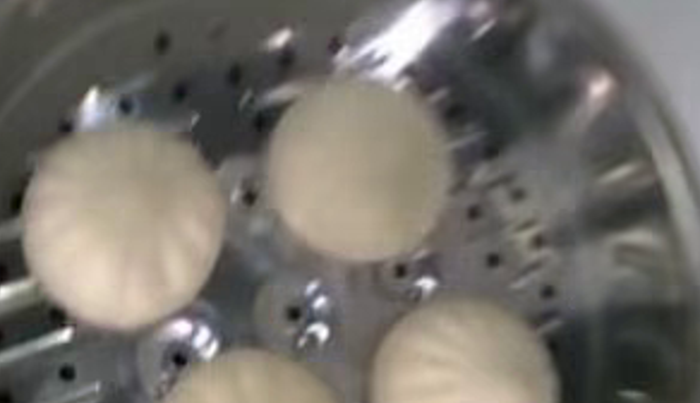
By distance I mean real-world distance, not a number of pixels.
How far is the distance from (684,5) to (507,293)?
35.0 cm

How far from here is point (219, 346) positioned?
0.971 feet

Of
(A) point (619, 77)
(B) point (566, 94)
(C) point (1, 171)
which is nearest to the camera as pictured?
(C) point (1, 171)

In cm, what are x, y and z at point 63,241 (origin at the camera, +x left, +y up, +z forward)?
(9.4, -1.3, 25.0)

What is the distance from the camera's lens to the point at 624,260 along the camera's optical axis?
33.0cm

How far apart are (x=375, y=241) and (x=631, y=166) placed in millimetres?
104

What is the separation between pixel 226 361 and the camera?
0.28m

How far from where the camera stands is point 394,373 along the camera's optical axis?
29.8cm

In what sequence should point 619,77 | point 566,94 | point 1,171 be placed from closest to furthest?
point 1,171 < point 619,77 < point 566,94

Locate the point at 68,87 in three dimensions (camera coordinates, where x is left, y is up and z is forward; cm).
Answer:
(10.8, 4.3, 29.5)

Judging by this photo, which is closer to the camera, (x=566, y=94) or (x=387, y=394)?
(x=387, y=394)

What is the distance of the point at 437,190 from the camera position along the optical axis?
0.996 feet

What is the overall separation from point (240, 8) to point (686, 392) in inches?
8.84

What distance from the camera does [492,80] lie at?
351 mm

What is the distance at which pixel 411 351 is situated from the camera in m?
0.30

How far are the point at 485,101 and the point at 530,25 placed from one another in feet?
0.13

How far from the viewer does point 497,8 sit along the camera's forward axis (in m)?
0.33

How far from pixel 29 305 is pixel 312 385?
10.8cm

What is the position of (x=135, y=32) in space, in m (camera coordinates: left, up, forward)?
(0.085, 0.066, 0.308)

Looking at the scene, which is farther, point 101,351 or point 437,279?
point 437,279

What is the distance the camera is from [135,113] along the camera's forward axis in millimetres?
303

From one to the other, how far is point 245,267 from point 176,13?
105mm
